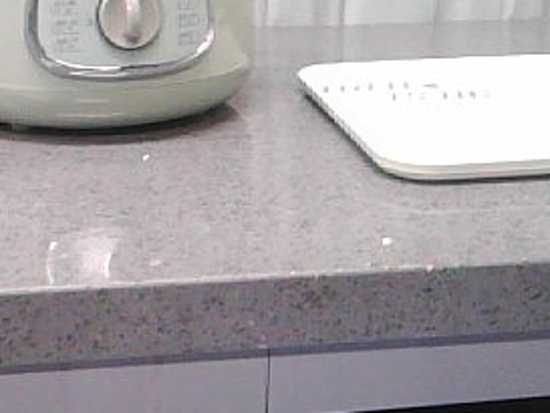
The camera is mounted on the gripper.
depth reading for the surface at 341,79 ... 82.0cm.
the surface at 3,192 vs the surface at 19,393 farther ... The surface at 3,192.
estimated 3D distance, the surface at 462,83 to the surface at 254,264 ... 39.1cm.
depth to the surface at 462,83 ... 81.5cm.
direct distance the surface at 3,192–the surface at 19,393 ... 14.3cm.
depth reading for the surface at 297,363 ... 49.9cm.
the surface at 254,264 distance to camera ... 48.1cm.
